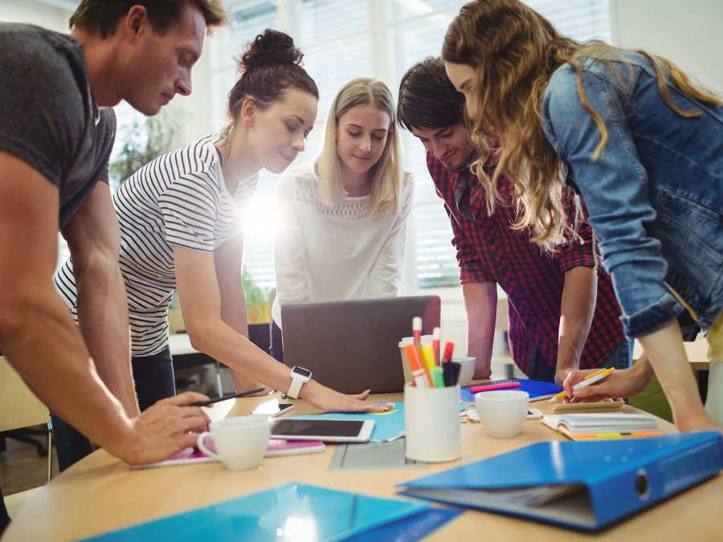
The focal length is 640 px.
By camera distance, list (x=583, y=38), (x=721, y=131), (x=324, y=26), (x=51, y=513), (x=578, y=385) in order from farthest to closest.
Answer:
(x=324, y=26) → (x=583, y=38) → (x=578, y=385) → (x=721, y=131) → (x=51, y=513)

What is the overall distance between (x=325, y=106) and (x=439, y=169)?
12.9ft

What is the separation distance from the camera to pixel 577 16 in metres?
4.53

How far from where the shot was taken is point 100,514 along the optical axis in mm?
804

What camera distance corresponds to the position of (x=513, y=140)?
118cm

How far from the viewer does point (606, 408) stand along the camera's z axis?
1.18 metres

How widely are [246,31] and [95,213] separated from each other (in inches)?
208

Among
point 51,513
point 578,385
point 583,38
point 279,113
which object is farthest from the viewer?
point 583,38

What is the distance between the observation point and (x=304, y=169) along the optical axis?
2.23 meters

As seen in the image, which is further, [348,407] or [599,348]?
[599,348]

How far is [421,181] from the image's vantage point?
5.16 m

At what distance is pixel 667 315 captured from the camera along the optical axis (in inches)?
37.2

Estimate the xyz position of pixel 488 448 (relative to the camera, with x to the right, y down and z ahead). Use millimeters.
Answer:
(197, 277, 995)

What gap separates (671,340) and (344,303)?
718 mm

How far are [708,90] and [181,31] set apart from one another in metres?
0.94

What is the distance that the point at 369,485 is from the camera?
2.76 feet

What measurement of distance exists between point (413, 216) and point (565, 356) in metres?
3.52

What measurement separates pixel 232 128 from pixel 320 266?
578 millimetres

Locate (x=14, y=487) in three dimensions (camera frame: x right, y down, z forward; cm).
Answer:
(-187, 117, 343)

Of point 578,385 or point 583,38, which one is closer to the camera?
point 578,385

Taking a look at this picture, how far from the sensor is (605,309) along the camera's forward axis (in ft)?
6.32

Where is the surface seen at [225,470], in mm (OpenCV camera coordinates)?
(-204, 298, 956)

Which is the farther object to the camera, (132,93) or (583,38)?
(583,38)
